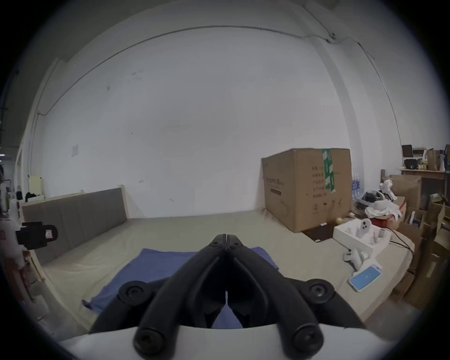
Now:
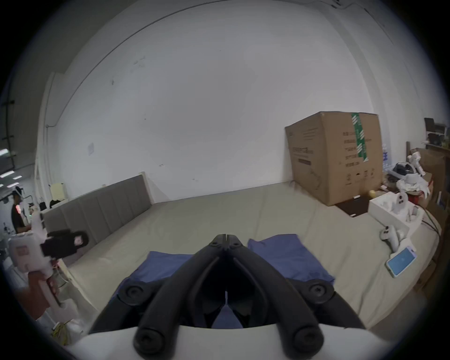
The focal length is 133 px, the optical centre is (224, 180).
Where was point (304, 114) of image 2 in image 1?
[281, 147]
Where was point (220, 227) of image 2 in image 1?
[193, 247]
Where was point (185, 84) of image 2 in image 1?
[175, 106]
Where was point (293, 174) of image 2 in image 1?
[265, 202]
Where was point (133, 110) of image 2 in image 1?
[123, 122]
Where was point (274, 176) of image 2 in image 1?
[247, 203]
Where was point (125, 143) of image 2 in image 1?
[110, 153]
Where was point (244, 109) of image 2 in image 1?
[225, 139]
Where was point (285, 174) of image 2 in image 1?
[258, 202]
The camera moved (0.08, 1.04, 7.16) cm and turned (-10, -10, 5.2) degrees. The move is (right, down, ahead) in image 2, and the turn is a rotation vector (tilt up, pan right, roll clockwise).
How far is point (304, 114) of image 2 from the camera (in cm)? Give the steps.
Match in image 1: (281, 147)
Lens distortion: too large to triangulate
Estimated depth ≈ 100.8 cm
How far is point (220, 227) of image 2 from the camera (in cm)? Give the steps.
Match in image 1: (193, 247)
Lens distortion: too large to triangulate
Estimated depth ≈ 65.5 cm
